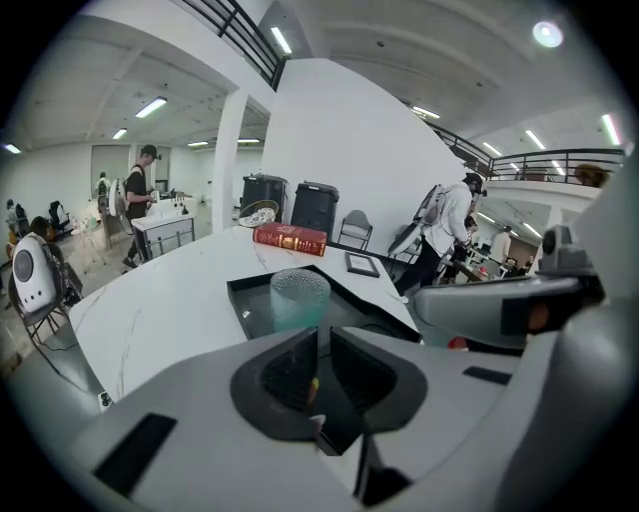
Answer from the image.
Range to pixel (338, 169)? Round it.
About 230 centimetres.

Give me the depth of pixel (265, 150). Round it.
About 236 centimetres.

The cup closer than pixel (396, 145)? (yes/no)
Yes.

